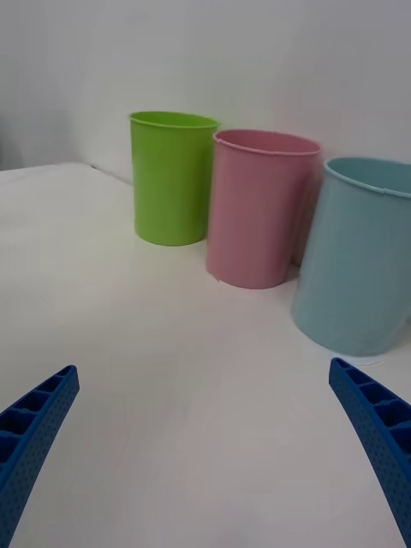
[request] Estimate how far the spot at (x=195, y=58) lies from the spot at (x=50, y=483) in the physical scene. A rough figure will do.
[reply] 693 mm.
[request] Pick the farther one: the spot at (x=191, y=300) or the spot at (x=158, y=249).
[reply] The spot at (x=158, y=249).
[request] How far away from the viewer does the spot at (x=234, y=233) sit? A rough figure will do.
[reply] 526 mm.
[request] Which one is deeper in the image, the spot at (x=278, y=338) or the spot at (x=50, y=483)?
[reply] The spot at (x=278, y=338).
